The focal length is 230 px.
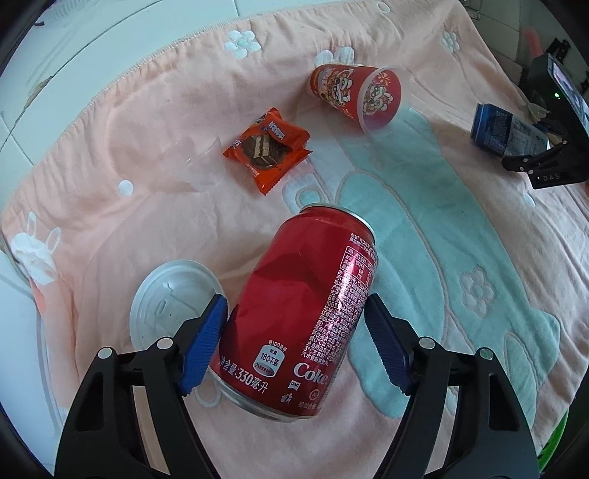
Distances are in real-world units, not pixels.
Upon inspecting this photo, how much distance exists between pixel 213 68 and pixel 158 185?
151mm

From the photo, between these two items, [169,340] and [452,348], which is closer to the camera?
[169,340]

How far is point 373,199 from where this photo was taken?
0.628ft

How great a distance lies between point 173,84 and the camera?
0.171 meters

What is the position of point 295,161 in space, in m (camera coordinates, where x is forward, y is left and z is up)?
(0.212, 0.001, 0.074)

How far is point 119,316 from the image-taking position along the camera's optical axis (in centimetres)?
16.2

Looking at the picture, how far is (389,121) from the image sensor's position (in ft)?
0.787

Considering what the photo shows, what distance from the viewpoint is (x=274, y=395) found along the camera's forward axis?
2.97 inches

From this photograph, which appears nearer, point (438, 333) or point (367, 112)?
point (438, 333)

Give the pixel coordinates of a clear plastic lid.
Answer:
(173,299)

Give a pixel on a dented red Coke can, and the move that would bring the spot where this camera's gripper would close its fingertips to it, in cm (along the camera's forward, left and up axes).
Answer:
(302, 313), offset (-3.9, -0.3, 0.3)

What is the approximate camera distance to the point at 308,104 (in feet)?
0.879

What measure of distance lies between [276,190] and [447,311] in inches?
7.09

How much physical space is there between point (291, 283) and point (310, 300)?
12 millimetres

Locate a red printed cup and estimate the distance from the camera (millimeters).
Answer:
[355,94], 191 millimeters

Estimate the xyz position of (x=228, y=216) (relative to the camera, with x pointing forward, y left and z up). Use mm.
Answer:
(203, 63, 20)

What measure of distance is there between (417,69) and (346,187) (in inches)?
11.55

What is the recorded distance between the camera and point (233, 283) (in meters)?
0.168

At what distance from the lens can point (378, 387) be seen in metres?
0.117

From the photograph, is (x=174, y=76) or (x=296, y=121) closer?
(x=174, y=76)

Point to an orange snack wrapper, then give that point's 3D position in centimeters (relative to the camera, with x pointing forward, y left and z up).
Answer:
[267,149], at (20.8, 2.8, 8.6)
